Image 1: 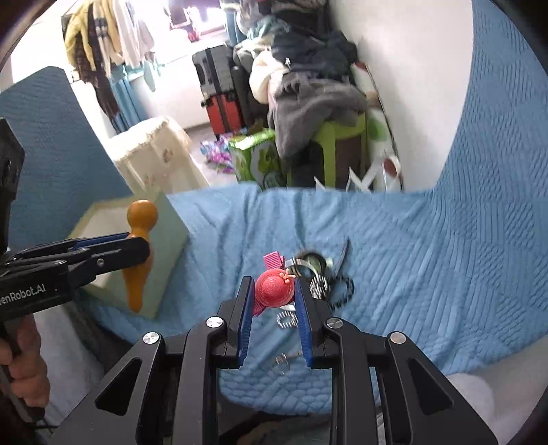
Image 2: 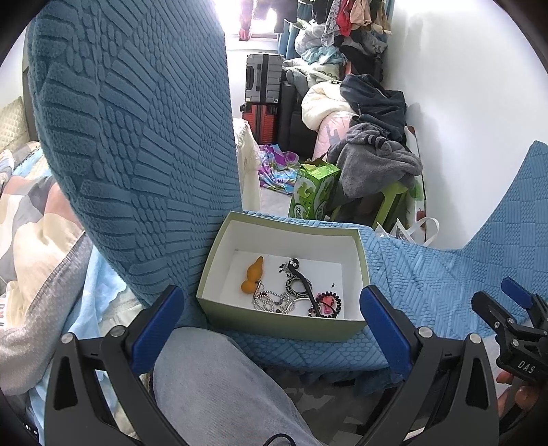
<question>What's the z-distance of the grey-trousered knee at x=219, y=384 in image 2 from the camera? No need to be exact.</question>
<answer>16 cm</answer>
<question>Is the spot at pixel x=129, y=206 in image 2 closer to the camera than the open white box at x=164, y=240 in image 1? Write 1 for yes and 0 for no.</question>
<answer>1</answer>
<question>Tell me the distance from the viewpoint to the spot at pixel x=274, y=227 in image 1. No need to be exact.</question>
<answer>34 cm</answer>
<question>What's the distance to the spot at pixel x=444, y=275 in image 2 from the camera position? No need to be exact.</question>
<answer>43 cm</answer>
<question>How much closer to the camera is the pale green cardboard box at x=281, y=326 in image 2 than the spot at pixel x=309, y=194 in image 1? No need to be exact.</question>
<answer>11 cm</answer>
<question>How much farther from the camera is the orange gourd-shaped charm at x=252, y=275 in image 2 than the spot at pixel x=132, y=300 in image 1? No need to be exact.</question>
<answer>26 cm</answer>
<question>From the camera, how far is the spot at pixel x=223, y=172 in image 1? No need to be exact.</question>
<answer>130 cm</answer>
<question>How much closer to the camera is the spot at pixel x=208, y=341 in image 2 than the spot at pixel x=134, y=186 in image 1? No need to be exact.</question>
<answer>31 cm</answer>
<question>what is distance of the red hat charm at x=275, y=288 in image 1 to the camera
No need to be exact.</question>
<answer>11 cm</answer>
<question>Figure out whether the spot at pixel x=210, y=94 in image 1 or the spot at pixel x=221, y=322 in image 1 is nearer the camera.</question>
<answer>the spot at pixel x=221, y=322 in image 1</answer>
